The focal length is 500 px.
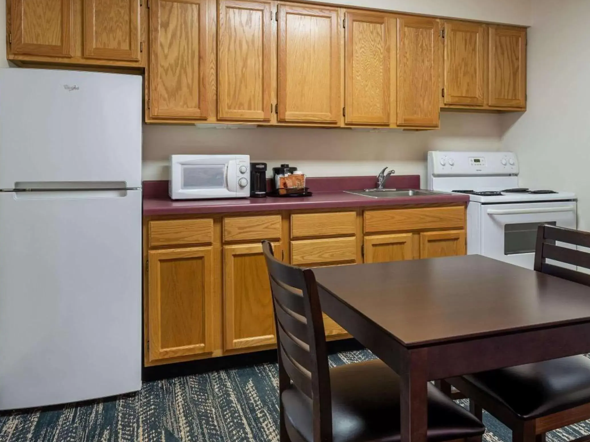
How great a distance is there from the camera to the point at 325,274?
5.48ft

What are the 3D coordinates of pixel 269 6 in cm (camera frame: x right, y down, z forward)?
(-16, -130, 300)

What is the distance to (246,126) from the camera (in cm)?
325

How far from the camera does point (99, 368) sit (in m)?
2.48

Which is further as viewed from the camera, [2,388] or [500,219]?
[500,219]

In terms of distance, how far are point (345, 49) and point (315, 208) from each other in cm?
109

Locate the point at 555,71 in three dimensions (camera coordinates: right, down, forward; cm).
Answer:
(185, -106, 343)

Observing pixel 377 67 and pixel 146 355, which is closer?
pixel 146 355

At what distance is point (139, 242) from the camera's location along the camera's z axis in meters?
2.51

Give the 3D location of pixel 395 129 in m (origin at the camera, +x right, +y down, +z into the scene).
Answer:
(0.72, -0.66, 3.51)

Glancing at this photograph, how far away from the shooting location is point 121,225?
8.08 feet

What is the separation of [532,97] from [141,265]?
300 centimetres

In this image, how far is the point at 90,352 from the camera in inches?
96.9

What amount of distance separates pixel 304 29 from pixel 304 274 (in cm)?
235

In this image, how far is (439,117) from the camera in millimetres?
3655

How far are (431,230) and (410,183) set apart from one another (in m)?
0.68

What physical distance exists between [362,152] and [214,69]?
123cm

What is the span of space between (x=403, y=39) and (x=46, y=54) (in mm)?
2153

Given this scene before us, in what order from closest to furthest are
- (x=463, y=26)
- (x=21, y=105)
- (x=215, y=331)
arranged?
(x=21, y=105) < (x=215, y=331) < (x=463, y=26)

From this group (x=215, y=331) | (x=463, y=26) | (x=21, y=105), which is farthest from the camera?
(x=463, y=26)

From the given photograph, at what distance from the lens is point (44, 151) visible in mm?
2326

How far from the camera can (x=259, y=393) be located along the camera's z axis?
2.53m

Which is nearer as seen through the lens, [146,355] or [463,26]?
[146,355]
